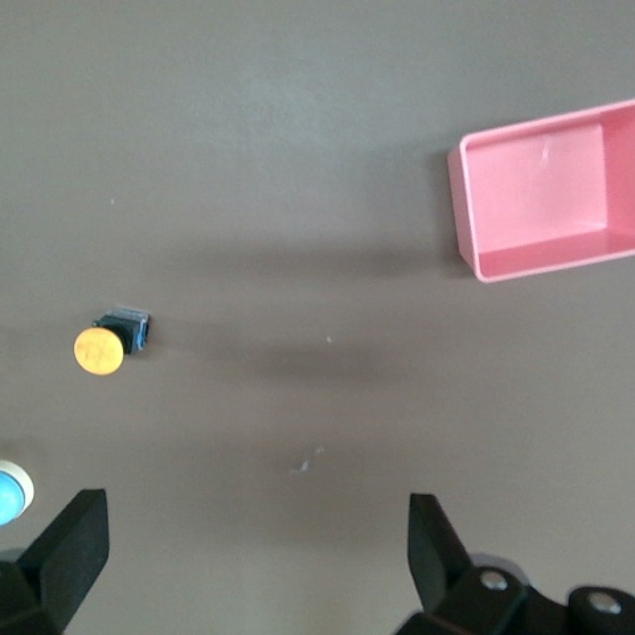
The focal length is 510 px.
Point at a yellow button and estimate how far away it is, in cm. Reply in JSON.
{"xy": [98, 349], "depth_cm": 40.7}
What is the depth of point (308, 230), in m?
0.452
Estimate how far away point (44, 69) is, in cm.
42.3
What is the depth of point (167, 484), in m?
0.525
